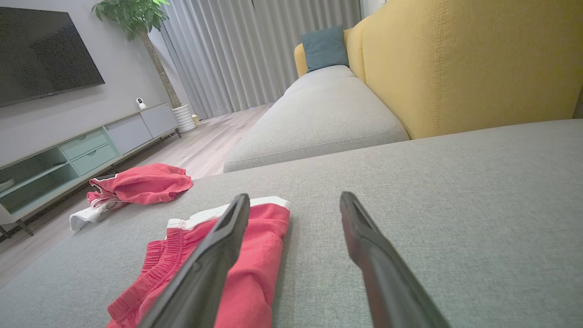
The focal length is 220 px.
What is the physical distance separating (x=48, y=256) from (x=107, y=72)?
3053mm

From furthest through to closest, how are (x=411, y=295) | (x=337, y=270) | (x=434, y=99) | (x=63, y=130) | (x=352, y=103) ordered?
(x=63, y=130), (x=352, y=103), (x=434, y=99), (x=337, y=270), (x=411, y=295)

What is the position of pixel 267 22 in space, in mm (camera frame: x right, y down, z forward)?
(-349, -2314, 3187)

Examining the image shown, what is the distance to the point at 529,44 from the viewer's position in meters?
0.386

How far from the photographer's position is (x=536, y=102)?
1.419ft

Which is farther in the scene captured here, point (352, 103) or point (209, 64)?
point (209, 64)

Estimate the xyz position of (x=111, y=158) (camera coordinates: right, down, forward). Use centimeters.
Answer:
(-174.8, -23.7, 213.5)

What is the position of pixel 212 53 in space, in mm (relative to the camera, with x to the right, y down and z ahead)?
(-1233, -2022, 3472)

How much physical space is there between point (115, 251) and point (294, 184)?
0.942 ft

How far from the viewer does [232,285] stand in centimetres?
17.4

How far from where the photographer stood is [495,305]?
0.147 meters

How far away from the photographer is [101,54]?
8.090 ft

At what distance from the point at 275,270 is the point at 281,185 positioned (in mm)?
176

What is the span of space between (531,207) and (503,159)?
103 mm

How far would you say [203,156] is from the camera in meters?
2.026

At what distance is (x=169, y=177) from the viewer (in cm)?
47.0

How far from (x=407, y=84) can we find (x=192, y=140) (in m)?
2.639

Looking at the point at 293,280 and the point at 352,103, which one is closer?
the point at 293,280

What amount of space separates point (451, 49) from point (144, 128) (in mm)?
2944

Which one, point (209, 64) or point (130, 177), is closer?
point (130, 177)

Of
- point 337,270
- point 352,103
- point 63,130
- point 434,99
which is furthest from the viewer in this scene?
point 63,130

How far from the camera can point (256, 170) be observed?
0.465 meters

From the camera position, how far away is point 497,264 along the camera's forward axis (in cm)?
16.7
